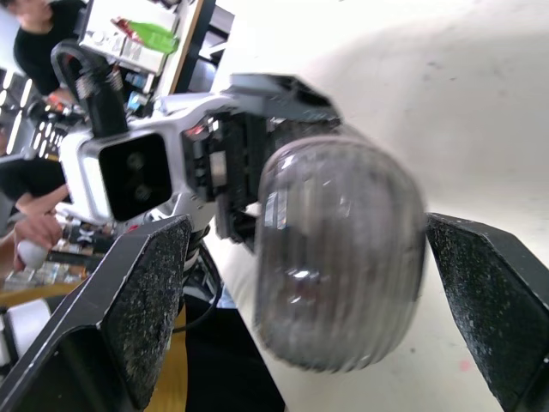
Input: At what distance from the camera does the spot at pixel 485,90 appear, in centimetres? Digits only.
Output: 18.8
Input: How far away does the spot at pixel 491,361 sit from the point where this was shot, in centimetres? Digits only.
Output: 7.0
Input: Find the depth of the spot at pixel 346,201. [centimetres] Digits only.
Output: 8.8
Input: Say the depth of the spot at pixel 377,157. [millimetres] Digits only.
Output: 91
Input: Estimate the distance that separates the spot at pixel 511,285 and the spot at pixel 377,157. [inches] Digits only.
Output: 1.7
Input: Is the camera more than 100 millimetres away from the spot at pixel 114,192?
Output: Yes
